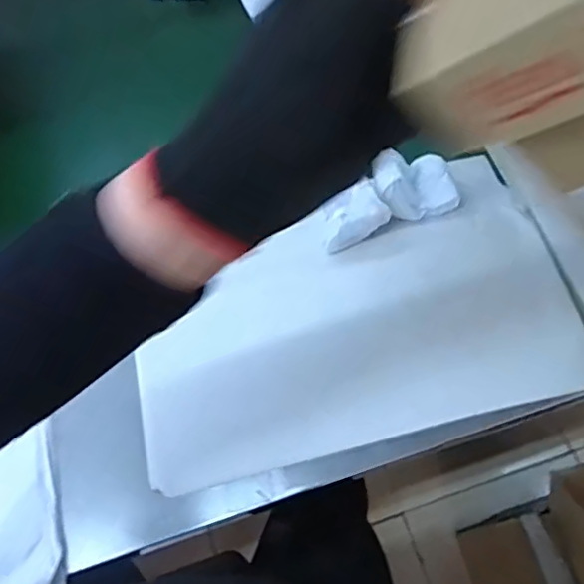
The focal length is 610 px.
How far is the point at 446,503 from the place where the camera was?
4.187 ft

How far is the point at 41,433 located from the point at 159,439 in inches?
4.80

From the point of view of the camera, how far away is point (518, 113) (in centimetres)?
17.7

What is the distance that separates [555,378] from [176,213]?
0.537 meters

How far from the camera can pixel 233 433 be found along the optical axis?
0.647 m

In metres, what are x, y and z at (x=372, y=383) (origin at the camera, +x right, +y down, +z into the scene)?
(0.088, 0.100, 0.666)

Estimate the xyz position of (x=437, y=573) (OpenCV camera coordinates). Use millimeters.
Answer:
(287, 558, 1210)

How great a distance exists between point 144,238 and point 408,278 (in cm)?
50.2

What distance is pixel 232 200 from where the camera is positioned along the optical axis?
0.231 metres

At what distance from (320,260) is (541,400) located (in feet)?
0.921

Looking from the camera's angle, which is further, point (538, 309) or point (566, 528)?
point (566, 528)

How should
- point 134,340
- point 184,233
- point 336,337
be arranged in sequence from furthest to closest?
1. point 336,337
2. point 134,340
3. point 184,233

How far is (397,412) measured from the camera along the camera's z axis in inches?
25.63

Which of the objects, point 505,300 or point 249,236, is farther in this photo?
point 505,300

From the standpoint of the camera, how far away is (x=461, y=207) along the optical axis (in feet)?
2.327

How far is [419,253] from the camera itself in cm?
69.8

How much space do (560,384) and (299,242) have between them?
0.319 meters

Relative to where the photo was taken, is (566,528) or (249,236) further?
(566,528)

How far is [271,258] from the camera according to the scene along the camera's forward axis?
2.299 ft

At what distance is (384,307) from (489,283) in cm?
11.8

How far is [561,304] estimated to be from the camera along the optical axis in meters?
0.654

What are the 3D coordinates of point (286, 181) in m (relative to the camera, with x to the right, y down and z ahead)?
(-0.002, -0.042, 0.233)

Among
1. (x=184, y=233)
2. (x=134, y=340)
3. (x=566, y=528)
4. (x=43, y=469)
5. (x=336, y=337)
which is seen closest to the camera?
(x=184, y=233)
